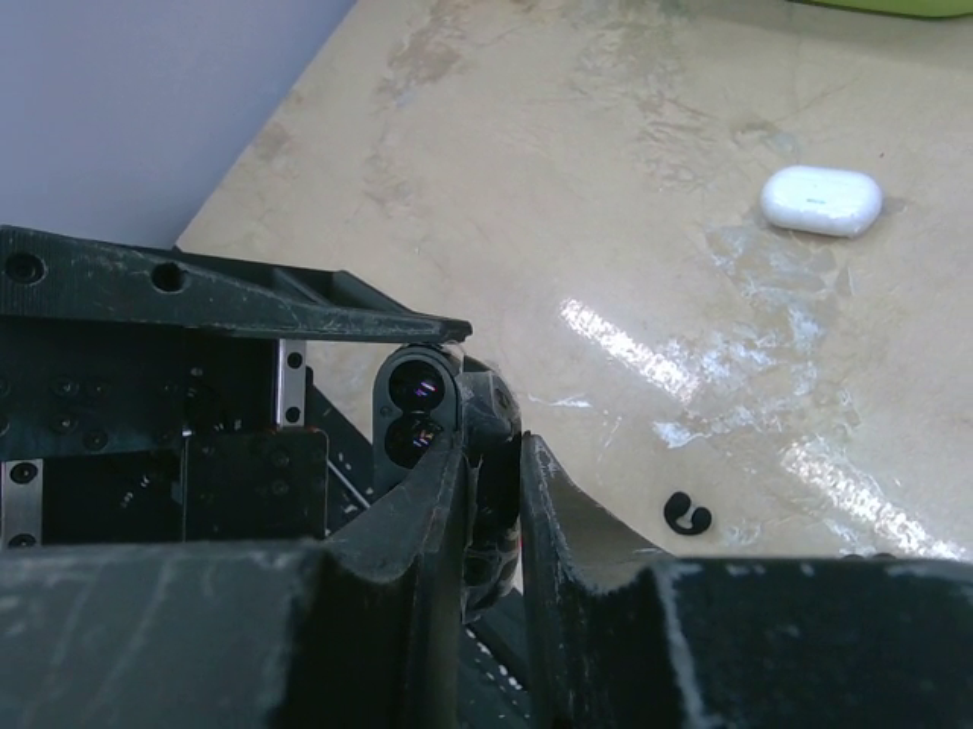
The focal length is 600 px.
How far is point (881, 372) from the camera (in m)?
0.337
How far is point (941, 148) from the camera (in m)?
0.358
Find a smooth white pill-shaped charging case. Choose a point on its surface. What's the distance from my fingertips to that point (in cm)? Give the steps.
Where the fingertips would meet: pixel (493, 445), depth ≈ 14.9 cm
Smooth white pill-shaped charging case: pixel (826, 201), depth ≈ 35.4 cm
Forward = object depth − fingertip depth = 35.4 − 14.9 = 20.5 cm
Right of the fingertips ≈ 19.7 cm
Down from the fingertips ≈ -12.1 cm
Total distance = √(forward² + right² + down²) = √(20.5² + 19.7² + (-12.1)²) = 30.9 cm
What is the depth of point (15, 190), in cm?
55.0
